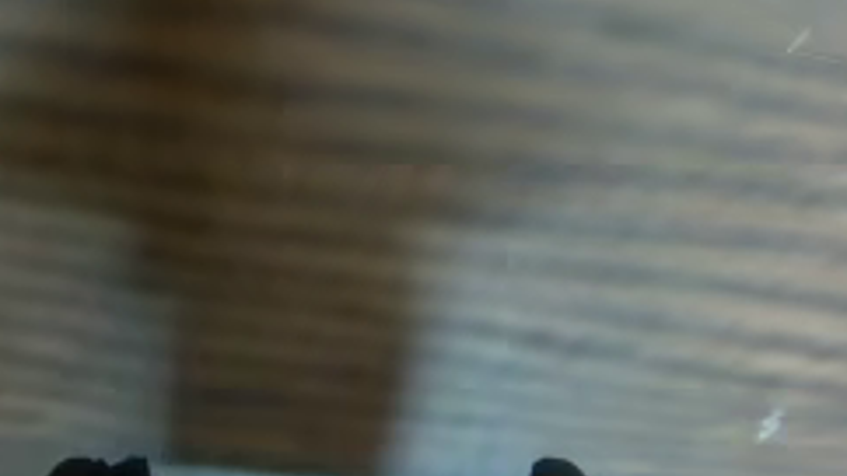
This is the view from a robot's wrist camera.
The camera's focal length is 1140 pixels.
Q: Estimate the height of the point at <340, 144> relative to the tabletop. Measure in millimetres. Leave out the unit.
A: 0
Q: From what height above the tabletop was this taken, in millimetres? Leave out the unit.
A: 117
